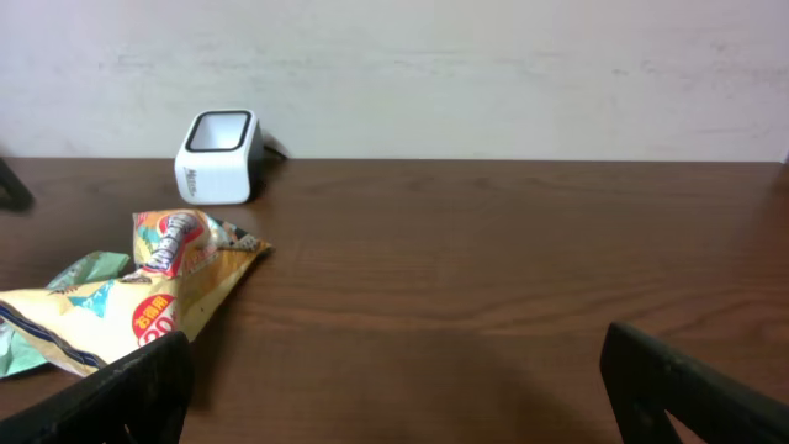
What distance lies between the yellowish wrapper @ (86, 322) and the tips of the gripper?
Approximately 22.0 centimetres
